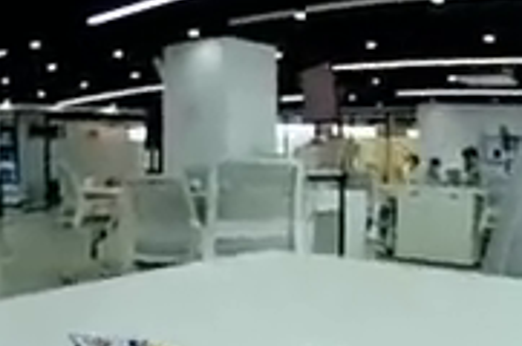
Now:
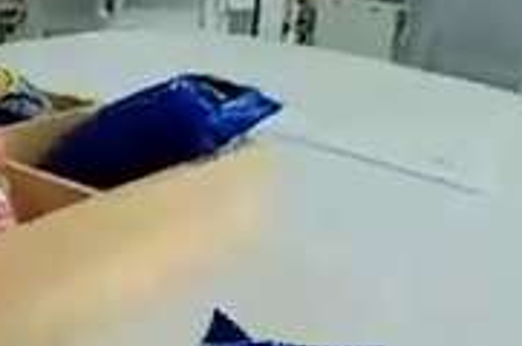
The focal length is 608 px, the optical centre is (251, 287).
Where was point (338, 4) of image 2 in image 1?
[416, 194]
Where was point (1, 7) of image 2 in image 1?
[93, 213]
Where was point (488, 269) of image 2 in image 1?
out of view
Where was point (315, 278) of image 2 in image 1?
out of view
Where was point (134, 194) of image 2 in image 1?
out of view
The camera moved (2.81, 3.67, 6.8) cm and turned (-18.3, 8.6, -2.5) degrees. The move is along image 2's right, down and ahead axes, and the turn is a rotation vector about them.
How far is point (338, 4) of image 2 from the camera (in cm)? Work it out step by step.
Match in image 1: (416, 194)
Lens distortion: too large to triangulate
Depth ≈ 496.5 cm
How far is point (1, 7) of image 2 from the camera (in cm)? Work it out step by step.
Match in image 1: (93, 213)
Lens distortion: too large to triangulate
Depth ≈ 416.8 cm
